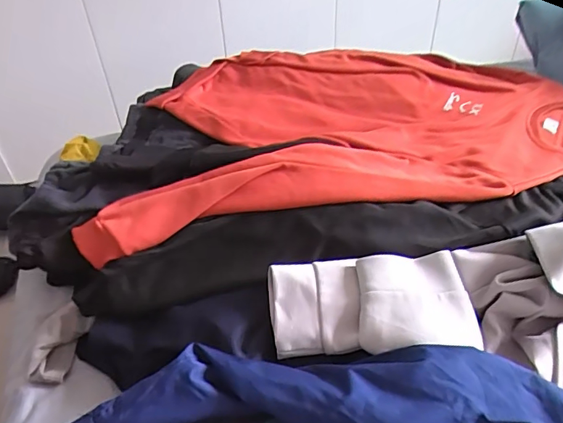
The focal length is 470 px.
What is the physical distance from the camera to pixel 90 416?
0.432 meters

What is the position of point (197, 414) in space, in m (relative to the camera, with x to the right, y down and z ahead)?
(-0.078, 0.187, 0.434)

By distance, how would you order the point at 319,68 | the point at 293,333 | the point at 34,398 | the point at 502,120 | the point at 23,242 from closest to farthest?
the point at 293,333 < the point at 34,398 < the point at 23,242 < the point at 502,120 < the point at 319,68

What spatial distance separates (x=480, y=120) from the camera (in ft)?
2.552

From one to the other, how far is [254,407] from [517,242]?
0.360m

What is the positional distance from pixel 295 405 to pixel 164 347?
18.2 centimetres

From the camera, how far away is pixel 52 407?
0.565m

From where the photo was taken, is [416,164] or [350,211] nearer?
[350,211]

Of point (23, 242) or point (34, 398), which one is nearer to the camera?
point (34, 398)

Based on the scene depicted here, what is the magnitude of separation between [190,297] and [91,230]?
17.9 centimetres

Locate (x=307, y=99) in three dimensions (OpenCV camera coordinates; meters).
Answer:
(0.046, -0.200, 0.836)

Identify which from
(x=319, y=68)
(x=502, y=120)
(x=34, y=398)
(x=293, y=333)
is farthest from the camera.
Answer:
(x=319, y=68)

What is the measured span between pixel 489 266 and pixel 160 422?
0.388m

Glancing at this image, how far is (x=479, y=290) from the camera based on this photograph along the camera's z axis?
0.537m

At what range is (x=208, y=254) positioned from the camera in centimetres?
59.3

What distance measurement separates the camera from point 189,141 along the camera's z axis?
783mm

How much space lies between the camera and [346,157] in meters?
0.654

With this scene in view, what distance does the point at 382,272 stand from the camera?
51.1 centimetres

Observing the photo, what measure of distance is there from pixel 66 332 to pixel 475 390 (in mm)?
487

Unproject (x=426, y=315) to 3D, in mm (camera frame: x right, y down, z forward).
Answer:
(149, 107, 480)

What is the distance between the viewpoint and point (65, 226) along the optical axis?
66.6cm

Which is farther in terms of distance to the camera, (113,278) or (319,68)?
(319,68)

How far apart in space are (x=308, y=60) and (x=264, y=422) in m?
0.684
